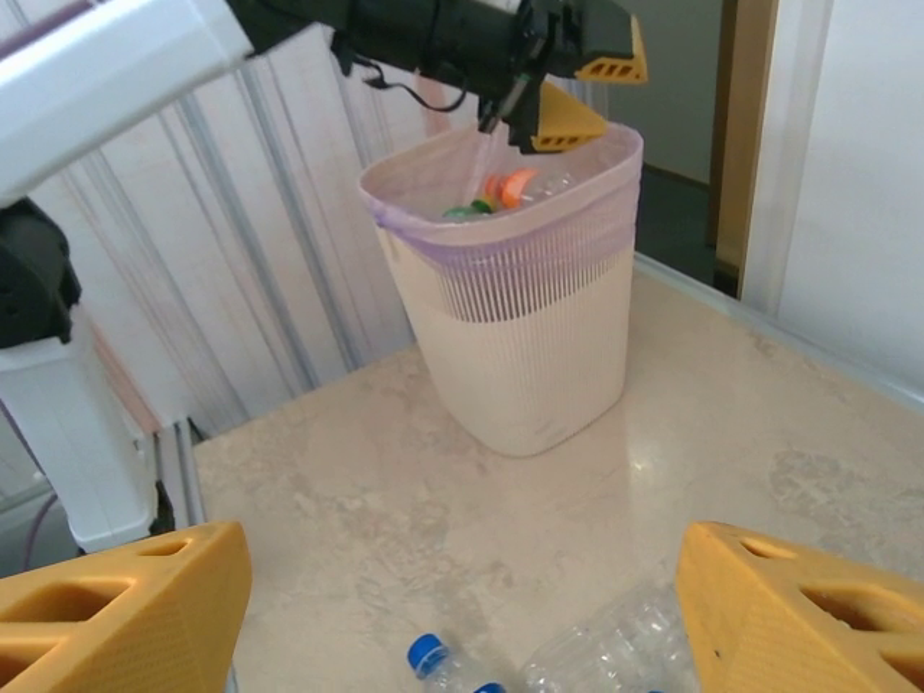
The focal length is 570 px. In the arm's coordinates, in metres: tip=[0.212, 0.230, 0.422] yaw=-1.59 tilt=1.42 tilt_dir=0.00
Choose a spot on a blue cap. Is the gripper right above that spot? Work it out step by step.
Blue cap: pixel (428, 650)
Where the gripper would land: below the picture
Offset right in the picture: about -0.090 m
Offset up in the picture: about 0.169 m
Picture right, in the arm's axes = (cos(yaw), sin(yaw)) = (cos(-1.59), sin(-1.59)) = (-0.019, -1.000)
Picture up, in the arm's axes = (-sin(yaw), cos(yaw)) = (1.000, -0.019)
Move = offset right * picture right + offset up * picture up = -0.090 * (-0.019, -1.000) + 0.169 * (1.000, -0.019) = (0.171, 0.087) m
Goal = tip + move = (0.212, 0.230) + (0.171, 0.087) = (0.383, 0.317) m
Distance to move = sqrt(0.171^2 + 0.087^2) = 0.192 m
Lined up (within 0.02 m)? 0.192 >= 0.02, so no
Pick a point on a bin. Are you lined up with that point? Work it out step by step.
Bin: pixel (514, 296)
Where the gripper would land: below the picture
Offset right in the picture: about 0.016 m
Offset up in the picture: about 0.370 m
Picture right, in the arm's axes = (cos(yaw), sin(yaw)) = (cos(-1.59), sin(-1.59)) = (-0.019, -1.000)
Picture up, in the arm's axes = (-sin(yaw), cos(yaw)) = (1.000, -0.019)
Move = offset right * picture right + offset up * picture up = 0.016 * (-0.019, -1.000) + 0.370 * (1.000, -0.019) = (0.370, -0.023) m
Goal = tip + move = (0.212, 0.230) + (0.370, -0.023) = (0.582, 0.207) m
Distance to move = sqrt(0.370^2 + (-0.023)^2) = 0.371 m
Lined up (within 0.02 m)? 0.371 >= 0.02, so no
